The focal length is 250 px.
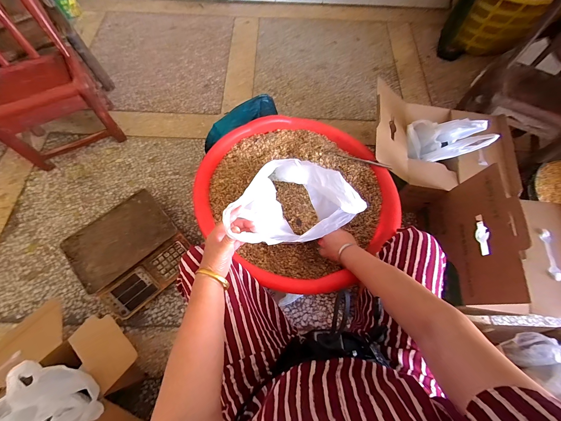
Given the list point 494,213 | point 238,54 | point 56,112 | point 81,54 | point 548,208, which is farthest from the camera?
point 238,54

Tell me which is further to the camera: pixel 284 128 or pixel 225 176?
pixel 284 128

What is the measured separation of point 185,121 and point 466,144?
1.20 meters

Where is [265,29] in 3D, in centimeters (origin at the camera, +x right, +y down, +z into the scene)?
(-9.6, -118.3, 162.5)

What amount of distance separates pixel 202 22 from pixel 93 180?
1255mm

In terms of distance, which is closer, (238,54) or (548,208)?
(548,208)

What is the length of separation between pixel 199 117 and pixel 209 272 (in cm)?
106.2

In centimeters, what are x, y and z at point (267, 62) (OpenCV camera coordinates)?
(-7.9, -88.3, 148.2)

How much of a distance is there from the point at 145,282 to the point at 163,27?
156.3 centimetres

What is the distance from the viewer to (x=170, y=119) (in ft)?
4.13

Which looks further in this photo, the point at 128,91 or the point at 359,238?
the point at 128,91

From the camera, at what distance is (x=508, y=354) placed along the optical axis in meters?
0.67

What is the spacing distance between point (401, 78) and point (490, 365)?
1592 mm

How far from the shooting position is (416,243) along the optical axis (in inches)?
20.59

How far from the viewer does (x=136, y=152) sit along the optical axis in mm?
1174

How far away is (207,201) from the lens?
687 mm

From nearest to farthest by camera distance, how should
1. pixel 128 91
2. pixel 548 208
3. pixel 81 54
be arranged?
pixel 548 208 → pixel 81 54 → pixel 128 91

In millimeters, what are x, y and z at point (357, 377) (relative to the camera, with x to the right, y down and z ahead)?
(116, 253, 377)

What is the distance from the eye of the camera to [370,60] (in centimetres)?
148.3

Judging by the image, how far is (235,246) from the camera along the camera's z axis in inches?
20.21

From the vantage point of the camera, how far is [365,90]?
143.6cm

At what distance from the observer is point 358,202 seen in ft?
1.65

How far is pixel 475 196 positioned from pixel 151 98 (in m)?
1.50
